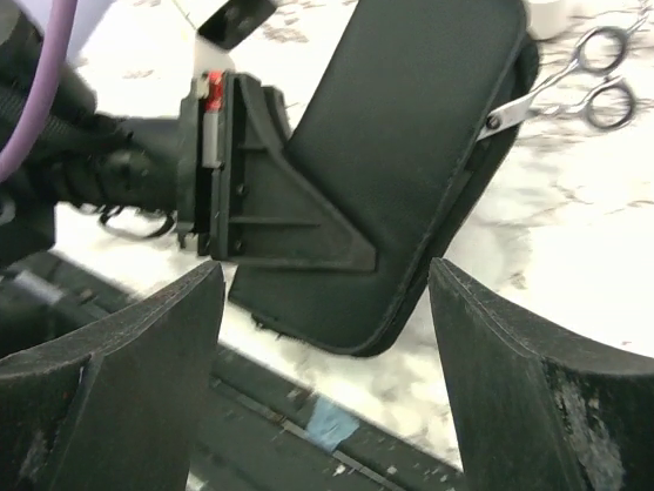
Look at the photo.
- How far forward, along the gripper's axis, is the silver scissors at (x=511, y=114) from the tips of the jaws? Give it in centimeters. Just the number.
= 10.6
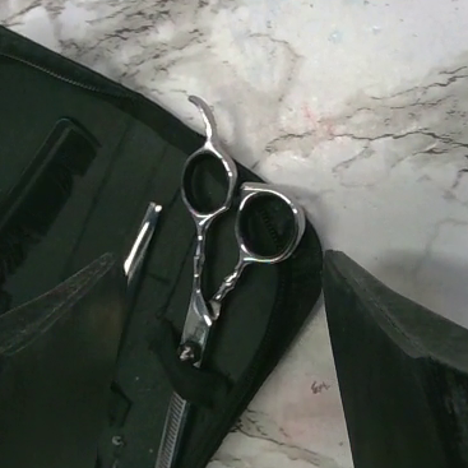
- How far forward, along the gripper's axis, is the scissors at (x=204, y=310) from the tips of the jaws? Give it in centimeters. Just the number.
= 1.1
